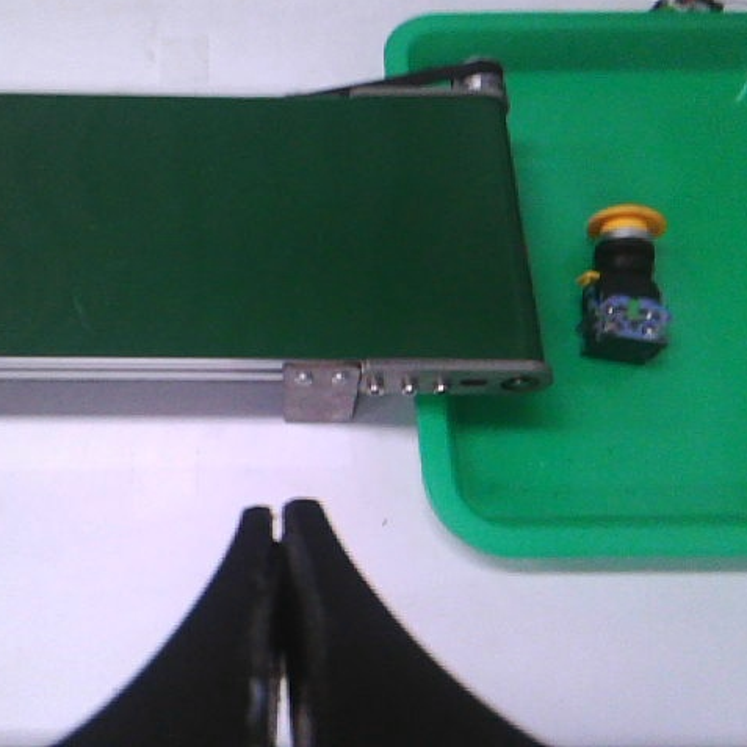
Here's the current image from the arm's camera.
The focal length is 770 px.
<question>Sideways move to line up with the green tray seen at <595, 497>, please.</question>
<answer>143 millimeters to the right.</answer>
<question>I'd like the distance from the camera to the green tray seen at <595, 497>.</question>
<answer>360 millimeters.</answer>
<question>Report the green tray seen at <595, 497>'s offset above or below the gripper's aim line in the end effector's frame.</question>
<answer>118 millimeters down.</answer>
